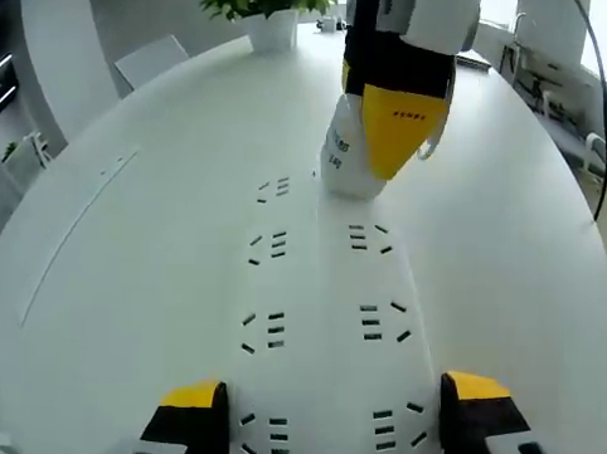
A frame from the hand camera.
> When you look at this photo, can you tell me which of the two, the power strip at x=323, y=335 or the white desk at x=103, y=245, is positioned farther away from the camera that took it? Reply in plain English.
Looking at the power strip at x=323, y=335 and the white desk at x=103, y=245, the one further back is the white desk.
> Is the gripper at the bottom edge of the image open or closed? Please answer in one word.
Open
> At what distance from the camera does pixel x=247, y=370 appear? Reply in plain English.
The estimated depth of pixel x=247, y=370 from the camera is 93 mm.
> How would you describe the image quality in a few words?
Slightly soft, with wide-angle distortion
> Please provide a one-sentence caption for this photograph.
A white power strip with many sockets lies on a white table, with a black, yellow and white device at its far end.
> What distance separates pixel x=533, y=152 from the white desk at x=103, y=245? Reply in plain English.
The segment joining pixel x=533, y=152 and the white desk at x=103, y=245 has a length of 473 mm.
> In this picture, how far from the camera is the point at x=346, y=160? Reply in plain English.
From the look of it, the point at x=346, y=160 is 135 mm from the camera.
